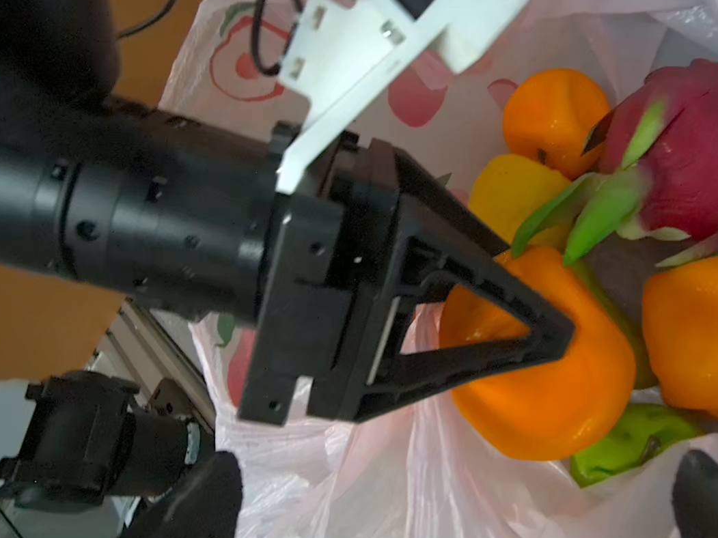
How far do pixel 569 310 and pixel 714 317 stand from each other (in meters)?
0.07

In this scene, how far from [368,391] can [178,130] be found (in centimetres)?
9.4

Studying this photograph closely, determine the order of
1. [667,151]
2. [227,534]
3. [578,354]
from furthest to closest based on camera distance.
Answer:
[667,151] → [578,354] → [227,534]

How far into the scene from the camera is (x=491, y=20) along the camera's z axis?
4.78 inches

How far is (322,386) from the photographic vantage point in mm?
144

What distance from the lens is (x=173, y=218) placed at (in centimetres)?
14.0

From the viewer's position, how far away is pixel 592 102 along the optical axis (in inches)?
10.47

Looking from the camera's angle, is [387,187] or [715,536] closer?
[715,536]

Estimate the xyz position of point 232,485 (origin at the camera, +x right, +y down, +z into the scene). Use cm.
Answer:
(-2.4, 4.0, 10.6)

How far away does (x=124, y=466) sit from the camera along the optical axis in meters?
0.45

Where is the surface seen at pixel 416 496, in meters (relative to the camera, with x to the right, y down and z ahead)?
(0.027, 0.089, 0.206)

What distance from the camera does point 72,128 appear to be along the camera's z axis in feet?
0.44

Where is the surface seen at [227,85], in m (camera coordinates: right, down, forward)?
(-0.077, -0.106, 0.293)

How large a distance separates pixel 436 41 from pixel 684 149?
5.67 inches

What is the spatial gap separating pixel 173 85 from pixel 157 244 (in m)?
0.17

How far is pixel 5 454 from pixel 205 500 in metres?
0.36

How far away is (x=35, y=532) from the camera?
65.7cm

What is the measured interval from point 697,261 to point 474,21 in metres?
0.16

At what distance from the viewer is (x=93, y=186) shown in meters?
0.14

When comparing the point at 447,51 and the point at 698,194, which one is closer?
the point at 447,51

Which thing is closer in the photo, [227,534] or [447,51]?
[227,534]

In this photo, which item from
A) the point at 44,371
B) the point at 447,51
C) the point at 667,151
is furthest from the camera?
the point at 44,371

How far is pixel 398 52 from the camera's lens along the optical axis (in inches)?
4.97
